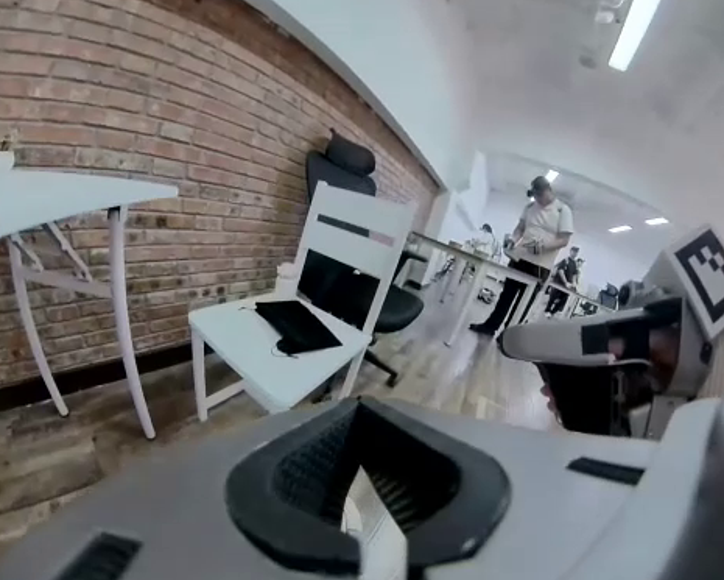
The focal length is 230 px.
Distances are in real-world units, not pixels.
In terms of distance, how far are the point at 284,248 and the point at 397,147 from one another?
48.14 inches

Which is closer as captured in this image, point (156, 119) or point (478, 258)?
point (156, 119)

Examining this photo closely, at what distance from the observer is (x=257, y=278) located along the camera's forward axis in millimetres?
1073

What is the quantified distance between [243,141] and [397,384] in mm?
1332

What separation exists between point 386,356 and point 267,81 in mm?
1521

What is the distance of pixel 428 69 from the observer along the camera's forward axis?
126.1 cm

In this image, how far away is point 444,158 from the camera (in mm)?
2148

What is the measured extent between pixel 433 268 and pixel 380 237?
2.947 meters

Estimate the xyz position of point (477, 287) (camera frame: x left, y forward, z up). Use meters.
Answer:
(-0.852, 1.644, 0.011)

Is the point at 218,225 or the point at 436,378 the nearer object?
the point at 218,225

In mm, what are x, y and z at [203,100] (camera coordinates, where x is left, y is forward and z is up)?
(516, 533, 617)

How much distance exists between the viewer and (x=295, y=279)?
736 millimetres

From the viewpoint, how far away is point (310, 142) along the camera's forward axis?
0.984 metres

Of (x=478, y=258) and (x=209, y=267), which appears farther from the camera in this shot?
(x=478, y=258)

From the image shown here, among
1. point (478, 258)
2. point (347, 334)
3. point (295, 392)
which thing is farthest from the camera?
point (478, 258)

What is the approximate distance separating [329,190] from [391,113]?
880mm

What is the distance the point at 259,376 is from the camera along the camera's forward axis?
1.417 ft

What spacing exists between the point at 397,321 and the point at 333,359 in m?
0.401

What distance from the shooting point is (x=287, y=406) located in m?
0.404

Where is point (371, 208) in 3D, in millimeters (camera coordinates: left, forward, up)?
(-30, 685, 249)

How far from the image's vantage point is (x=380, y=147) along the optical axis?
57.25 inches

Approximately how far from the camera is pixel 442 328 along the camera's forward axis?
7.002ft

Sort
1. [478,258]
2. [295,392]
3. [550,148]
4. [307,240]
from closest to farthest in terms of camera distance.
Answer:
[295,392]
[307,240]
[478,258]
[550,148]
